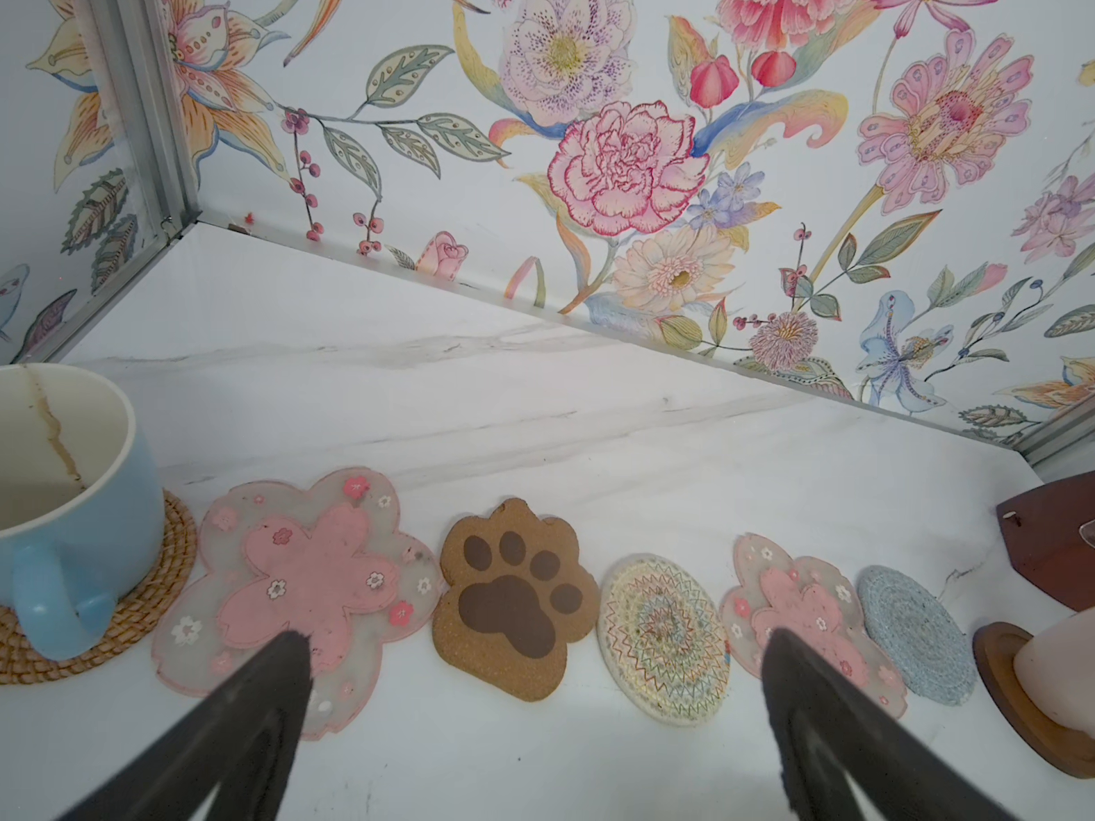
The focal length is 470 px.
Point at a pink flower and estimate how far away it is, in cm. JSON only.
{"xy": [310, 587], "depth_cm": 28.9}
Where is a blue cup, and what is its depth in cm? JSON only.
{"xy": [21, 492], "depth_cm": 24.0}
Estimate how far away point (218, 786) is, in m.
0.071
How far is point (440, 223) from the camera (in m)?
0.520
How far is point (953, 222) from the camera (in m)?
0.516
